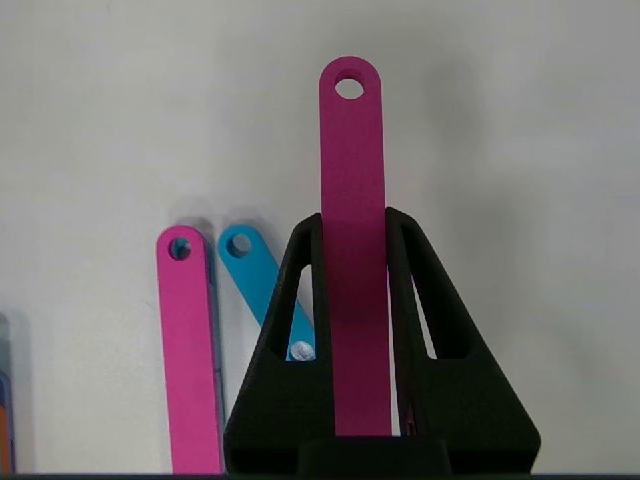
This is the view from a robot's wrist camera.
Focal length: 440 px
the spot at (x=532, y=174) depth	6.9 inches
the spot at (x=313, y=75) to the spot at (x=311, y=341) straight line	4.3 inches
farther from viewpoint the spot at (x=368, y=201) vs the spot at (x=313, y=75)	the spot at (x=313, y=75)
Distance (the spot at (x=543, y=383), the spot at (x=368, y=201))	4.5 inches
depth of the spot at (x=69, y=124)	7.3 inches
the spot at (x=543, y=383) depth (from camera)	6.9 inches
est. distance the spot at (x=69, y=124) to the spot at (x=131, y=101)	1.1 inches
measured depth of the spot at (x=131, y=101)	7.2 inches
